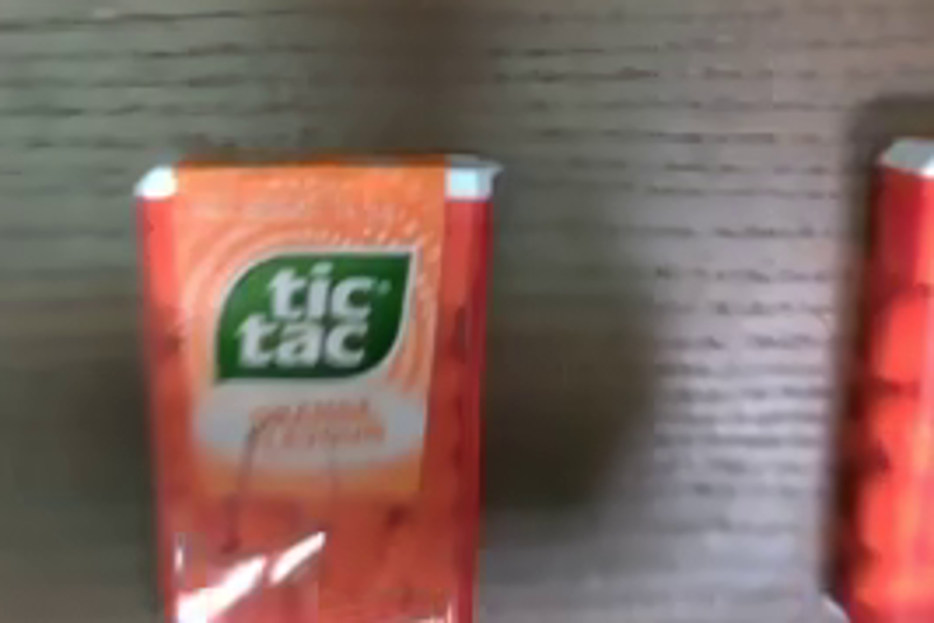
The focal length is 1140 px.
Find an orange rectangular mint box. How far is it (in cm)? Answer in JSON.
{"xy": [309, 257], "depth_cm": 12.2}
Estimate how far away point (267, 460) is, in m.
0.127
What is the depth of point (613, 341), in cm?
14.3
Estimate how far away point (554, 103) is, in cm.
13.6
